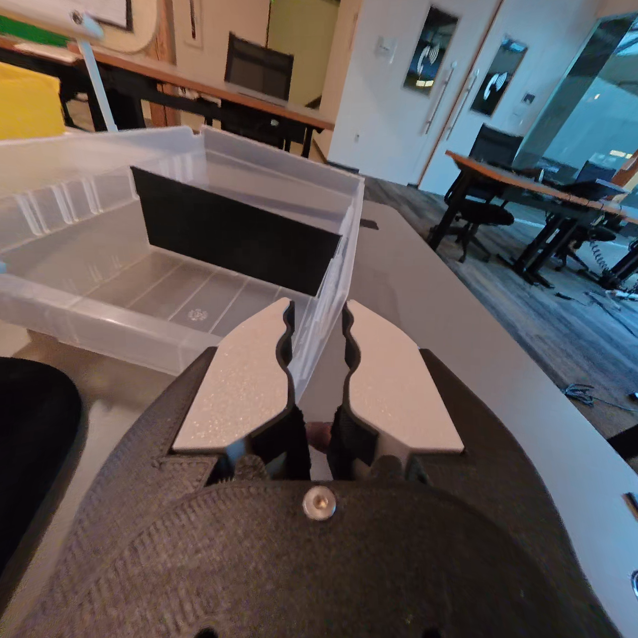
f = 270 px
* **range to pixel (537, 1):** 333.7cm
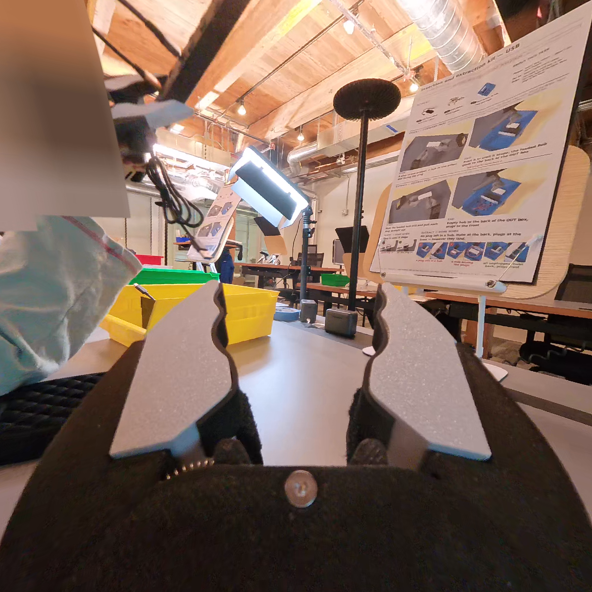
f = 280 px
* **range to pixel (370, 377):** 7.6cm
